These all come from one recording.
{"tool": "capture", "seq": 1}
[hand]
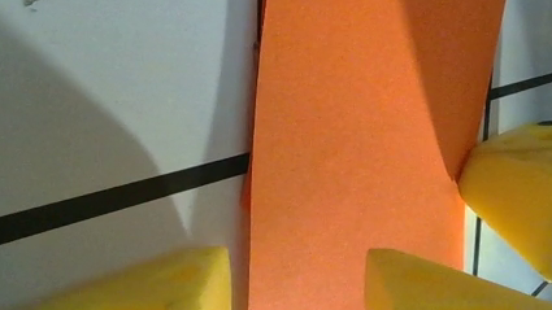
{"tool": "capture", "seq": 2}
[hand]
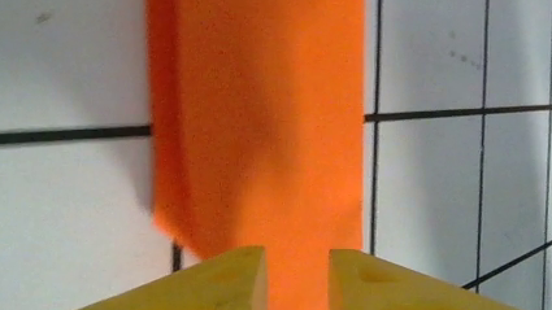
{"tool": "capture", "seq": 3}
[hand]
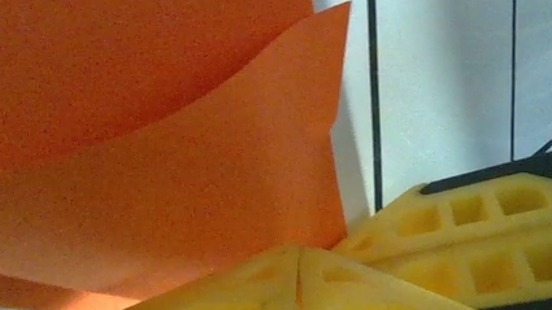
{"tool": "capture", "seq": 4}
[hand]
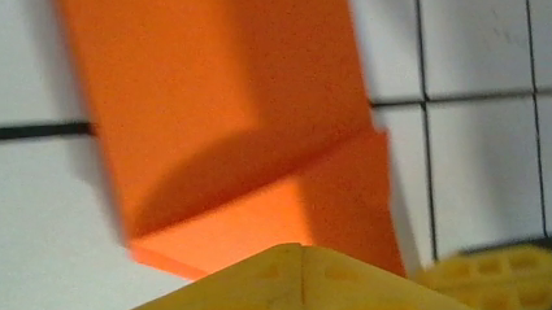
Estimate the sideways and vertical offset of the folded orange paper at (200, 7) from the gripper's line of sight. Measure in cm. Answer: 2.7 centimeters to the left, 2.7 centimeters up.
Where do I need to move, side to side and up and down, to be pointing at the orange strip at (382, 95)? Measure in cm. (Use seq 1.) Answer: 2.1 centimeters to the right, 1.5 centimeters up.
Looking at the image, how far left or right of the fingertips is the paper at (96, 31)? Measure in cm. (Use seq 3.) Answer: 3.1 centimeters to the left.
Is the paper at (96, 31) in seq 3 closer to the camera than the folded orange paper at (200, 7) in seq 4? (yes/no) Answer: Yes.
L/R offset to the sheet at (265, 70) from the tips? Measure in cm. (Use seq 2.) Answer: 1.0 centimeters to the left.
